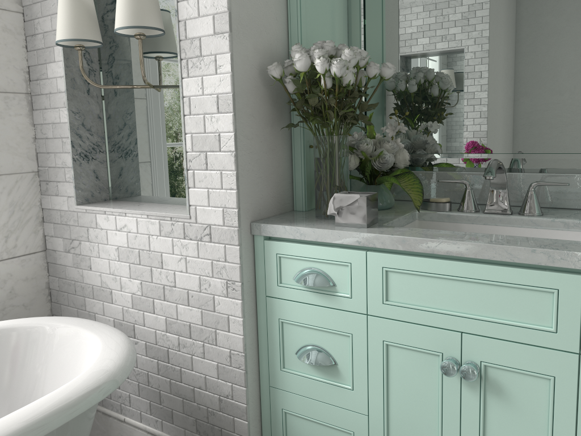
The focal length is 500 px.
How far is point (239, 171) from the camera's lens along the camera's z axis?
1.77 metres

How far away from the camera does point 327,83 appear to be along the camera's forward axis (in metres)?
1.70

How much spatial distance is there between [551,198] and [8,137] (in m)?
2.33

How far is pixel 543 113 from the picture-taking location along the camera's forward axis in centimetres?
192

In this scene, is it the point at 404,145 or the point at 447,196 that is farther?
the point at 447,196

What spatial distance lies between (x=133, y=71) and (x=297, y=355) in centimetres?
140

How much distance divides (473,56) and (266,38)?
0.84 meters

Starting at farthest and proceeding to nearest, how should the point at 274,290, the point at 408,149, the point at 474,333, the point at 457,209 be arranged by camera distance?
the point at 408,149 → the point at 457,209 → the point at 274,290 → the point at 474,333

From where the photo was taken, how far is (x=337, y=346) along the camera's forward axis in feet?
5.63

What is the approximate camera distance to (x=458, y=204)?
2.11 m

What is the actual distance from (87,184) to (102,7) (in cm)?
81

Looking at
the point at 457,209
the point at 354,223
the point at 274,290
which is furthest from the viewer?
the point at 457,209

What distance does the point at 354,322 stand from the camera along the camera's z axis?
1658mm

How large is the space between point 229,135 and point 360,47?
0.88m

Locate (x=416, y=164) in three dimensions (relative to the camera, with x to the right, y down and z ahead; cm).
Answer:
(55, -14, 220)

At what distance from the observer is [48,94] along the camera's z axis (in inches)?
90.0

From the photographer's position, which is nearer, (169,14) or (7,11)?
(169,14)

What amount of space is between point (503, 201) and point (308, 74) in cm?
86

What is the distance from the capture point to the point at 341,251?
1.65 m

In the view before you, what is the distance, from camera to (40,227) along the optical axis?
2427 mm

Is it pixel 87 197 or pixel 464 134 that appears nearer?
pixel 464 134

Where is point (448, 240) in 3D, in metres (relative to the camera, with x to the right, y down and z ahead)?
(0.46, 0.13, 1.45)

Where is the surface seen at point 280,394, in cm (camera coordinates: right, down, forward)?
(-4, 74, 187)
